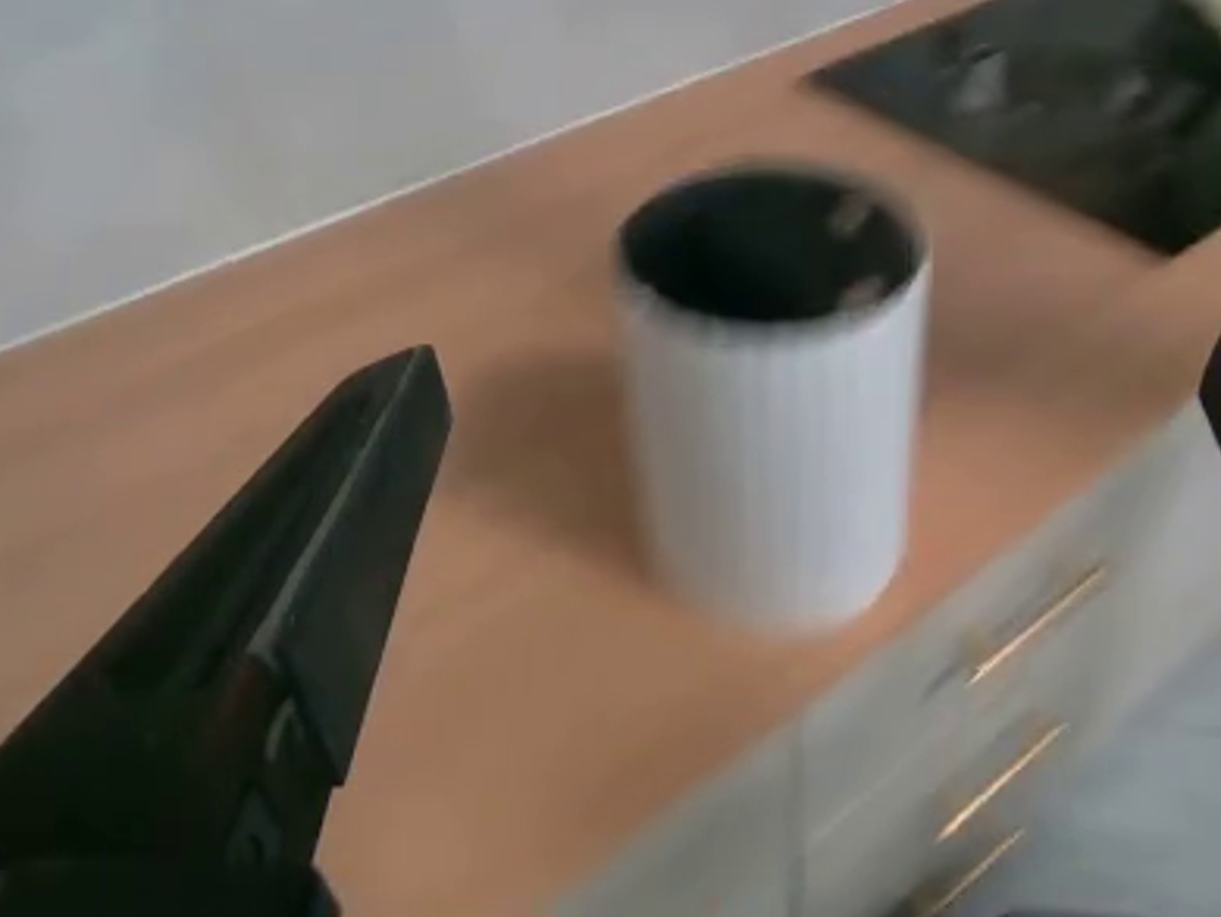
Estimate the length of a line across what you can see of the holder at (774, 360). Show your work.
True size ≈ 22.8 cm
Edges: (774, 164), (774, 630)
Size in the image = 630 − 164 = 466 px
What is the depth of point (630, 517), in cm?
58.8
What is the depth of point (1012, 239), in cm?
81.0
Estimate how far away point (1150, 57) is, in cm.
105.7
